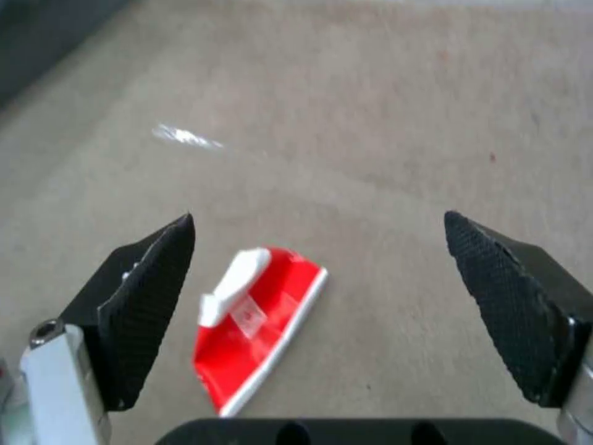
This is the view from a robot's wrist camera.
Input: the depth at the spot at pixel 437,38?
Output: 55 cm.
Input: the depth at the spot at pixel 510,73?
Output: 48 cm.
Input: the depth at the spot at pixel 264,305?
Output: 31 cm.
Input: the depth at the spot at pixel 274,294?
Output: 32 cm.
Input: the depth at the spot at pixel 235,22?
Output: 67 cm.
Input: the depth at the spot at pixel 485,199?
Output: 37 cm.
